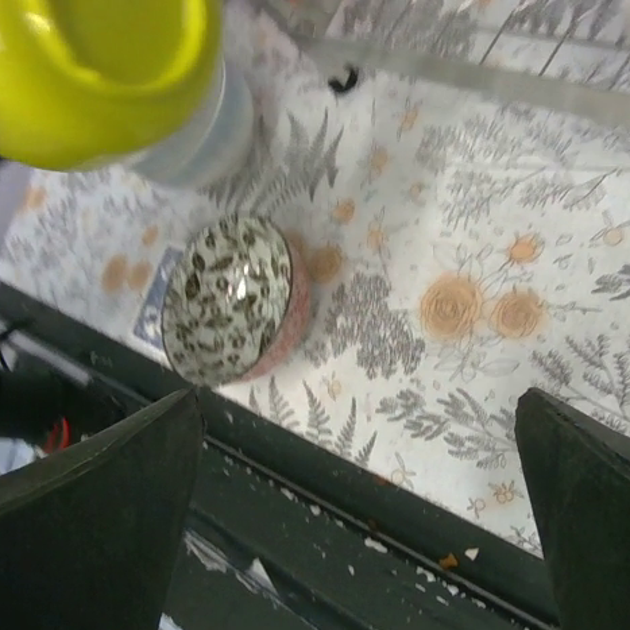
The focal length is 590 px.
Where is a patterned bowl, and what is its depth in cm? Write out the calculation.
Pixel: (238, 300)
Edges: (234, 216), (234, 381)
Size in pixels = 381 - 216 = 165 px
Real size ≈ 11.1 cm
Depth = focal length * real size / size in pixels = 590 * 11.1 / 165 = 39.7 cm
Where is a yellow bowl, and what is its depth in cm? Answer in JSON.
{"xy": [87, 73], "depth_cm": 17.7}
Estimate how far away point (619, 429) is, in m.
0.281
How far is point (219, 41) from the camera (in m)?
0.212
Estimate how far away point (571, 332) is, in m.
0.306
